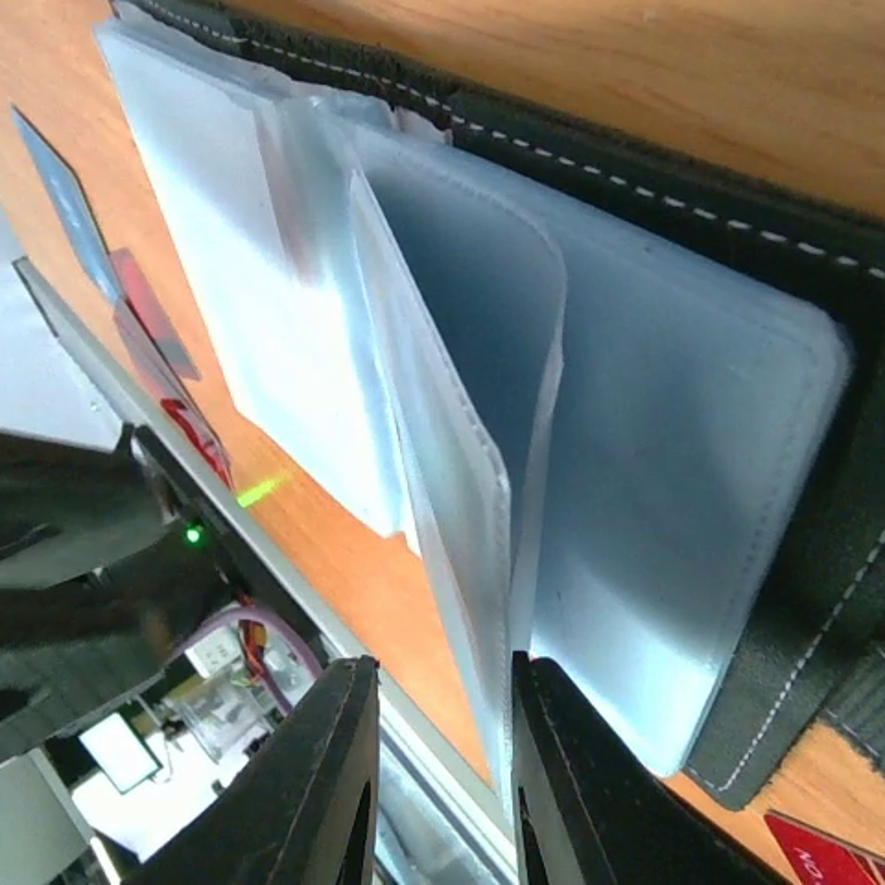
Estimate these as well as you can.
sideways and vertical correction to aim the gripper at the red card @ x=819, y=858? To line the gripper up with the red card @ x=819, y=858, it should move 5.8 cm right and 3.4 cm down.
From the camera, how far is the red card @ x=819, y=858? Along the camera's viewing axis, the red card @ x=819, y=858 is 11.0 cm out.
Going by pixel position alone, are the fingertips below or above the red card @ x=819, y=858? The fingertips appear above the red card @ x=819, y=858 in the 2D image.
